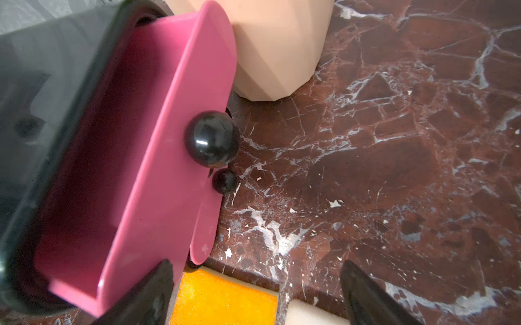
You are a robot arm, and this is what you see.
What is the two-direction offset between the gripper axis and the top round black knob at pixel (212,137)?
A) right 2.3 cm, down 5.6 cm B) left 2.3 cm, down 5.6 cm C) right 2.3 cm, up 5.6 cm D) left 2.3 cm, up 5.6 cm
D)

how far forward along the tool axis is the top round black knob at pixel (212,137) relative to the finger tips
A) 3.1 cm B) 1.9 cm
A)

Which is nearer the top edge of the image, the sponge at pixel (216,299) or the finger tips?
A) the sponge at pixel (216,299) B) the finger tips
B)

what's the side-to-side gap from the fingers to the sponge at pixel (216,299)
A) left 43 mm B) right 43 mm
A)

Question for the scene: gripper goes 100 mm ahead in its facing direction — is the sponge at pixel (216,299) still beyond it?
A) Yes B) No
B)

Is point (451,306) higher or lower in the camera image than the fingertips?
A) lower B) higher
A)

